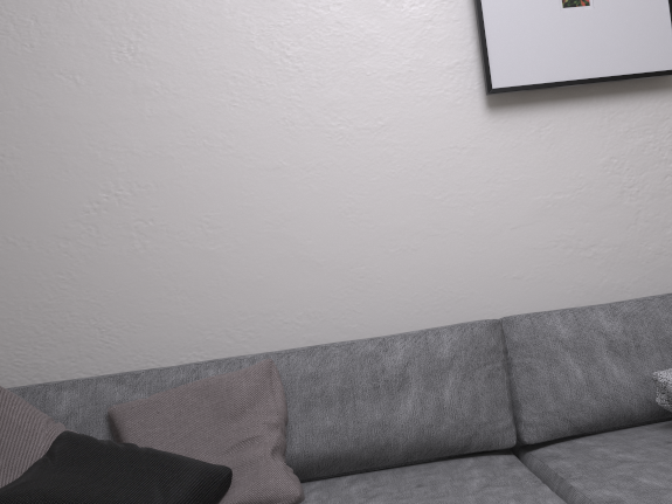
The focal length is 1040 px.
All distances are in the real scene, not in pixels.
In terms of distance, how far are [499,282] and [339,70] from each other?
2.43 feet

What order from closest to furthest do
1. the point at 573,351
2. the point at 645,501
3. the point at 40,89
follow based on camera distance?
the point at 645,501, the point at 573,351, the point at 40,89

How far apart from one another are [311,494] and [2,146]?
1.26 metres

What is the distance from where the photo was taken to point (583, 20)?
112 inches

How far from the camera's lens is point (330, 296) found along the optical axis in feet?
9.46

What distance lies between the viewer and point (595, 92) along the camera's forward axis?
2.91 metres

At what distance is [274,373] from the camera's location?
248cm

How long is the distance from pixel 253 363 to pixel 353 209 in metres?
0.56

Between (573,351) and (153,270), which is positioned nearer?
(573,351)

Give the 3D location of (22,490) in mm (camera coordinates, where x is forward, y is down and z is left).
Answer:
(2077, 451, 587)

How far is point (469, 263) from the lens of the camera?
2.90 meters

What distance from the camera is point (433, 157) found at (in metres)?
2.89

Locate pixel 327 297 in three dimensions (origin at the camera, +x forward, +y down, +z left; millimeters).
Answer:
(2882, 125, 21)

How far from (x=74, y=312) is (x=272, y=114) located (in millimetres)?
742

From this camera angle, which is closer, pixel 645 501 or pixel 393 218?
pixel 645 501

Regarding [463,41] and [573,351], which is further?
[463,41]

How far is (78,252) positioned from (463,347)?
1063 millimetres

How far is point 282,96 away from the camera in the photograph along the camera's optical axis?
288cm

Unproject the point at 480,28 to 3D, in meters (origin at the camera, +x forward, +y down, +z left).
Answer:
(2.83, -0.62, -0.40)

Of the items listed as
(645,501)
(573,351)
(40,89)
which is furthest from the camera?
(40,89)

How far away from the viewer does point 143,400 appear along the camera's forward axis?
2.47m

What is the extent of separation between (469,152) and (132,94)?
3.03 ft

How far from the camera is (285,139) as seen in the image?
288 cm
